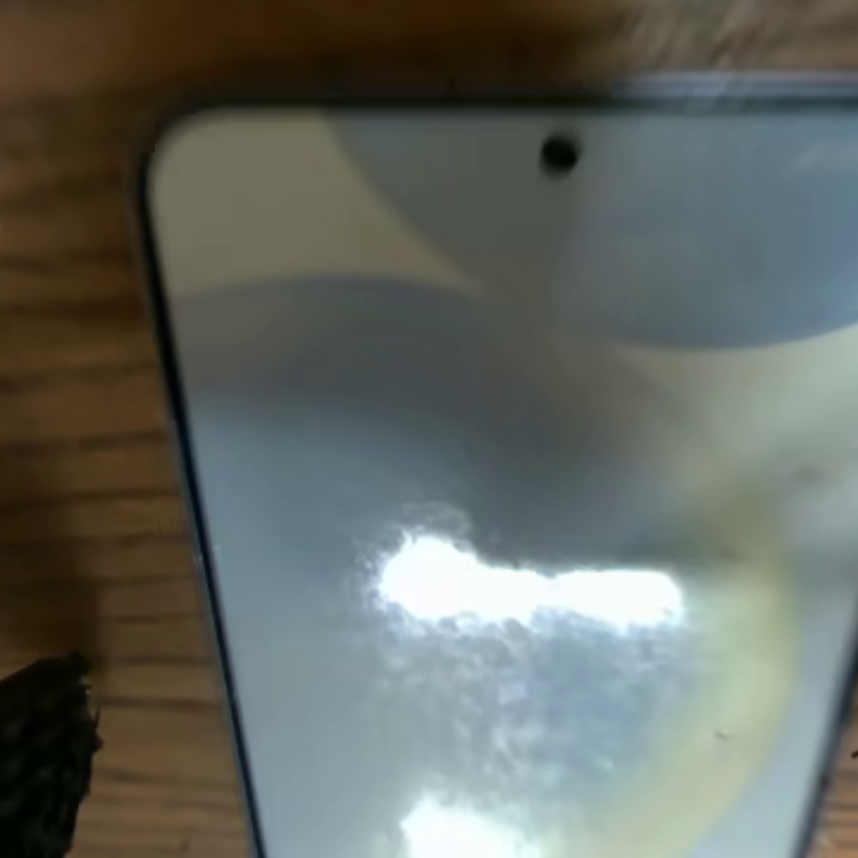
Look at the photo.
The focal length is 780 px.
> How far apart are the fingertips and the phone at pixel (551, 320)?
(A) 14 cm
(B) 5 cm
(C) 24 cm
(D) 8 cm
(B)
